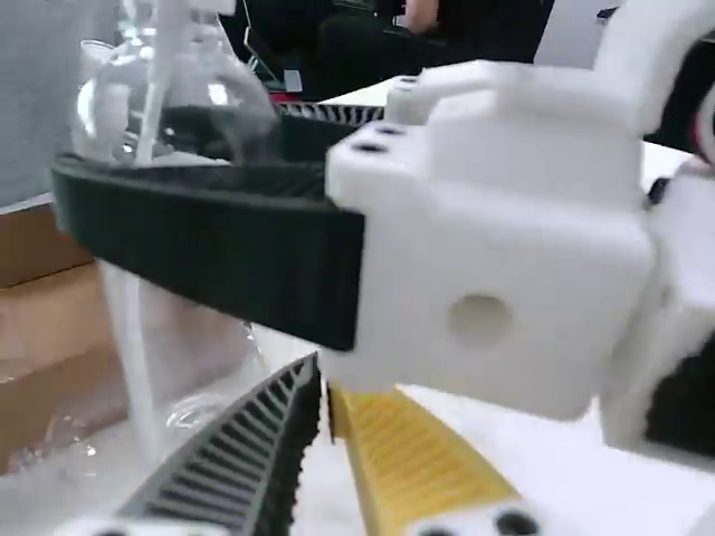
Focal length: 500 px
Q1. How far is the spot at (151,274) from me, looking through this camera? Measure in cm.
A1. 8.5 cm

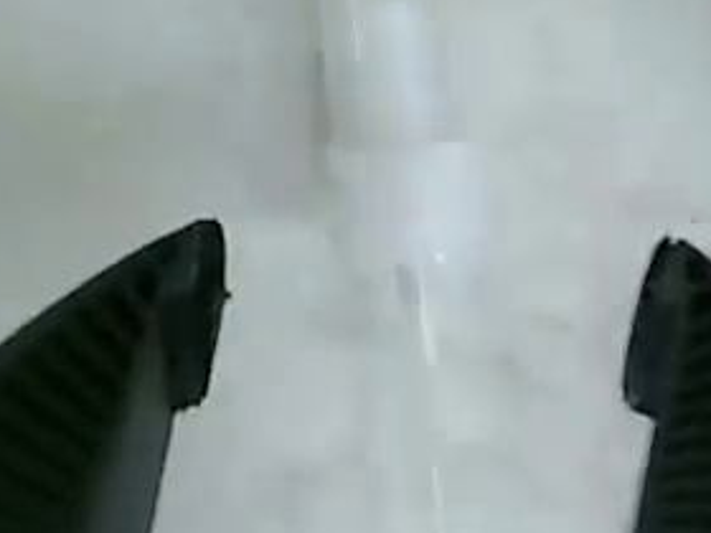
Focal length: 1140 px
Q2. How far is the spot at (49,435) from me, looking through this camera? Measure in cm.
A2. 10.2 cm

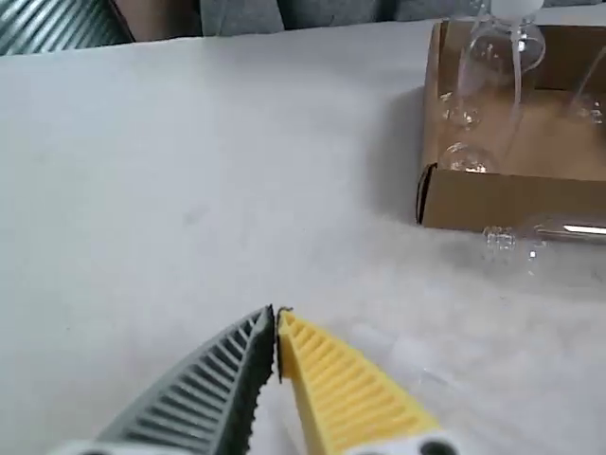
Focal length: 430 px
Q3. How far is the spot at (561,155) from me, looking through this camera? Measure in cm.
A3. 27.7 cm

